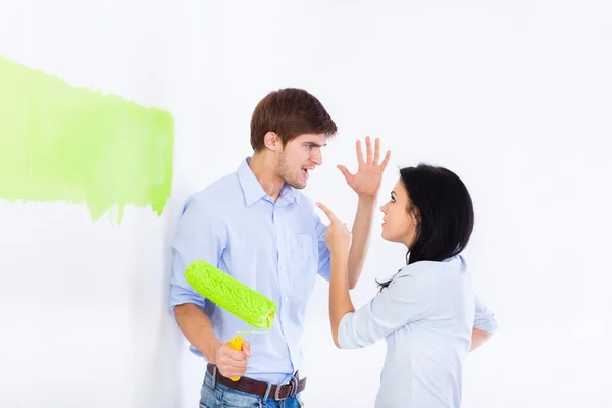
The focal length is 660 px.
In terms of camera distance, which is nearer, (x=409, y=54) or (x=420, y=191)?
(x=420, y=191)

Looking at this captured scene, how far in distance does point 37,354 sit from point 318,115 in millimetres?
997

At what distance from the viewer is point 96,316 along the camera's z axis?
1232 millimetres

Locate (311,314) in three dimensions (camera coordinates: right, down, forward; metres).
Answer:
(0.02, 0.48, 2.82)

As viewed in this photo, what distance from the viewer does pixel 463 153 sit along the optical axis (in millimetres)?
2834

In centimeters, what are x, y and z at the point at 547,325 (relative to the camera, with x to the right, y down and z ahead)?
(106, 54, 289)

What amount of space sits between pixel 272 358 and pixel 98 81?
2.72ft

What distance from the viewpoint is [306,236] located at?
185 centimetres

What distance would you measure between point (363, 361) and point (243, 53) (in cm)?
141

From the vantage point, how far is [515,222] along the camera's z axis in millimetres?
2859

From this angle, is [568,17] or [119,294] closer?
[119,294]

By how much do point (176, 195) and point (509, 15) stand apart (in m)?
1.83

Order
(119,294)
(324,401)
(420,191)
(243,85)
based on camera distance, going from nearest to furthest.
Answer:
(119,294), (420,191), (243,85), (324,401)

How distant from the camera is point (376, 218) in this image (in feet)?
10.5

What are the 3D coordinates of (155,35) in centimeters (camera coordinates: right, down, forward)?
(-35, -39, 151)

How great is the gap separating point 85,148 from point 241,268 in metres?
0.61

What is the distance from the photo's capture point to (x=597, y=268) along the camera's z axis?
289 centimetres

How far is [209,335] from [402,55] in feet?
5.74

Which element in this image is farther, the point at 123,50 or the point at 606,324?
the point at 606,324

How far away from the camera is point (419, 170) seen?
1.66 meters

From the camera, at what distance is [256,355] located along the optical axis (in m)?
1.65

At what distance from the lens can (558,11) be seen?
284 centimetres

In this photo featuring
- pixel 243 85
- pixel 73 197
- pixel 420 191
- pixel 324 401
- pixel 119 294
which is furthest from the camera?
pixel 324 401
